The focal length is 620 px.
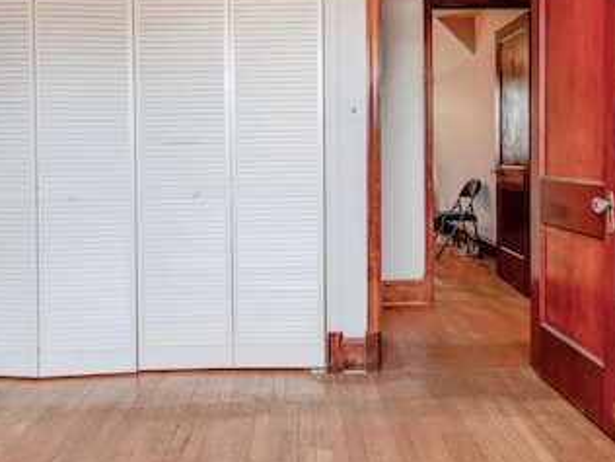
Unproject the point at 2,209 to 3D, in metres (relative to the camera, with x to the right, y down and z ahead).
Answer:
(-1.48, -0.11, 3.00)

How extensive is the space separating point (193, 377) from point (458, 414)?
127 cm

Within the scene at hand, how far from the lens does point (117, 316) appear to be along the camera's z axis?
3.09 metres

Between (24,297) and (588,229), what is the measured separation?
2.57m

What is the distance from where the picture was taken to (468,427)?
8.42 ft

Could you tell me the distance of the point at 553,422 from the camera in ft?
8.55

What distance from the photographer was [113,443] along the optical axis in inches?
96.1

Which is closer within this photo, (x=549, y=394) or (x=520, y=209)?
(x=549, y=394)

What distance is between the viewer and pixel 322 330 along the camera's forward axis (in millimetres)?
3143

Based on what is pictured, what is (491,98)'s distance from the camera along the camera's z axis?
632 cm

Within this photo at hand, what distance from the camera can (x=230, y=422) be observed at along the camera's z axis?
2626mm

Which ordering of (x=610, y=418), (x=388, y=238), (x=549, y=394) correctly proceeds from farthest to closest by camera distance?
(x=388, y=238) → (x=549, y=394) → (x=610, y=418)

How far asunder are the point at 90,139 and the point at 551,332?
2359 millimetres

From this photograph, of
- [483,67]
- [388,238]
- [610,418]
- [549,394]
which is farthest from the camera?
[483,67]

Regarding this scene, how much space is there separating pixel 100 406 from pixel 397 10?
3337mm

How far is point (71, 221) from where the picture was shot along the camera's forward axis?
301 centimetres

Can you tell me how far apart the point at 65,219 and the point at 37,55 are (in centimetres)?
80

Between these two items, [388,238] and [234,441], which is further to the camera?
[388,238]

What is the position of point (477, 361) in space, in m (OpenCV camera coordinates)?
(0.89, 0.67, 3.32)

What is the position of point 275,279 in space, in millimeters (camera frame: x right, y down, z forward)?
(-161, 233, 3113)

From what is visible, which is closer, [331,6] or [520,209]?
[331,6]

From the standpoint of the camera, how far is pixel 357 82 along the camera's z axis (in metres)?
3.01

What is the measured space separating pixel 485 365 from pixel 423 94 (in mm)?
2109
